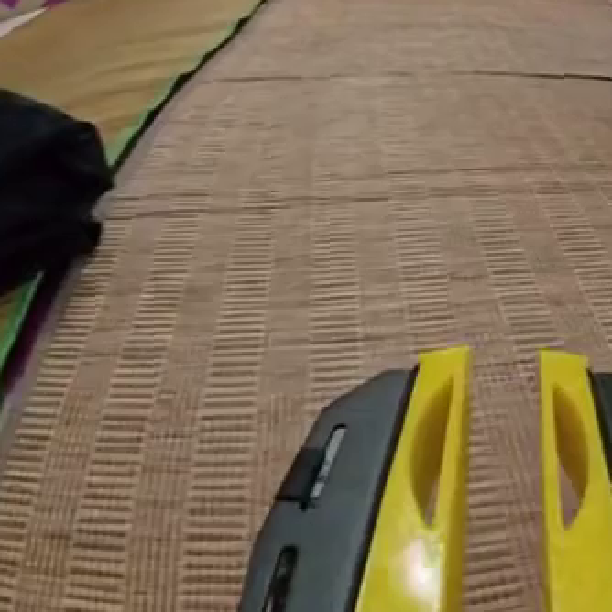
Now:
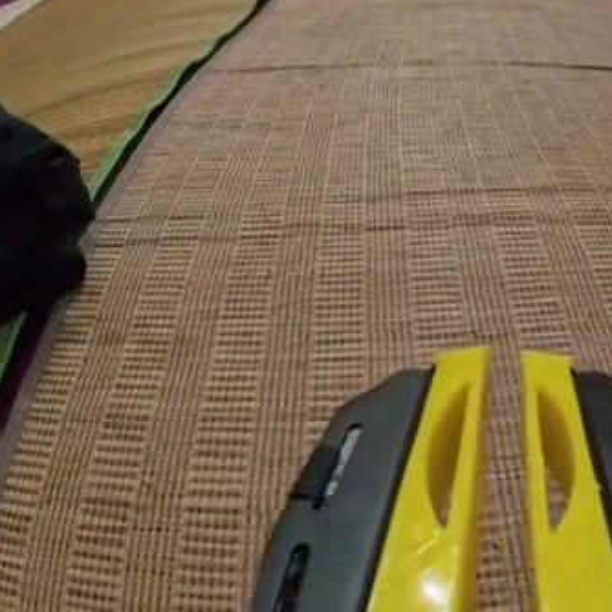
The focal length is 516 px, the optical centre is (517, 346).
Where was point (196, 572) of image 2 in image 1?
[211, 469]
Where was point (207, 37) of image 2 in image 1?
[193, 53]
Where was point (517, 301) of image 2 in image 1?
[491, 258]
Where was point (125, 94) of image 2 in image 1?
[121, 99]
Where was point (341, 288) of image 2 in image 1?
[336, 245]
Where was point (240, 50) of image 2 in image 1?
[226, 63]
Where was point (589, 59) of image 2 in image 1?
[546, 69]
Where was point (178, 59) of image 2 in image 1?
[167, 71]
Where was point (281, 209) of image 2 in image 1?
[277, 187]
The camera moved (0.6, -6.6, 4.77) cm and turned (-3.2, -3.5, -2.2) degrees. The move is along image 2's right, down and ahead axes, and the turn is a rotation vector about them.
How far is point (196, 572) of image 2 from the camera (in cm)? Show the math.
In image 1: (211, 469)
Lens distortion: too large to triangulate
Estimated depth ≈ 21.4 cm
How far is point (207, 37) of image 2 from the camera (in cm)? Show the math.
In image 1: (193, 53)
Lens distortion: too large to triangulate
Estimated depth ≈ 64.5 cm
